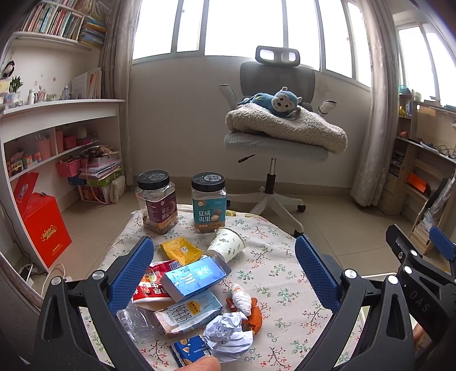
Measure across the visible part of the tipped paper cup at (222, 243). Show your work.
Actual span: about 7.4 cm
Opposite edges: (213, 239), (240, 252)
Span in the image = sqrt((240 - 213)^2 + (252 - 239)^2) = 30 px
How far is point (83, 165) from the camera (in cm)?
95.9
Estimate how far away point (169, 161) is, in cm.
137.9
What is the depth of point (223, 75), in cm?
111.2
